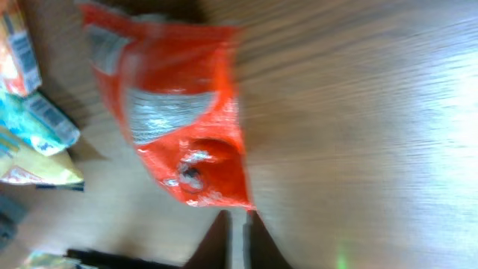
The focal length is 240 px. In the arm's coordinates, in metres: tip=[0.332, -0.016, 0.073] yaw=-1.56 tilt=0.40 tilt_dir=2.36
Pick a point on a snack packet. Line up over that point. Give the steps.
Snack packet: at (161, 63)
Spot straight below the gripper: (274, 107)
Offset right in the picture ≈ -0.055 m
Offset up in the picture ≈ 0.037 m
Picture right, in the arm's axes = (cos(yaw), sin(yaw)) = (cos(-1.56), sin(-1.56)) = (0.011, -1.000)
Picture up, in the arm's axes = (-sin(yaw), cos(yaw)) = (1.000, 0.011)
Move = offset right * picture right + offset up * picture up = -0.055 * (0.011, -1.000) + 0.037 * (1.000, 0.011) = (0.036, 0.055) m
Target = tip + move = (0.332, -0.016) + (0.036, 0.055) = (0.368, 0.039) m
Distance to move = sqrt(0.036^2 + 0.055^2) = 0.066 m
Already lined up (within 0.02 m)? 0.066 >= 0.02, so no
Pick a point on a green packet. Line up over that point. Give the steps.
Green packet: at (32, 119)
Spot straight below the gripper: (274, 107)
Offset right in the picture ≈ -0.201 m
Offset up in the picture ≈ -0.036 m
Picture right, in the arm's axes = (cos(yaw), sin(yaw)) = (cos(-1.56), sin(-1.56)) = (0.011, -1.000)
Picture up, in the arm's axes = (-sin(yaw), cos(yaw)) = (1.000, 0.011)
Move = offset right * picture right + offset up * picture up = -0.201 * (0.011, -1.000) + (-0.036) * (1.000, 0.011) = (-0.038, 0.201) m
Target = tip + move = (0.332, -0.016) + (-0.038, 0.201) = (0.294, 0.185) m
Distance to move = sqrt((-0.038)^2 + 0.201^2) = 0.205 m
Already lined up (within 0.02 m)? 0.205 >= 0.02, so no
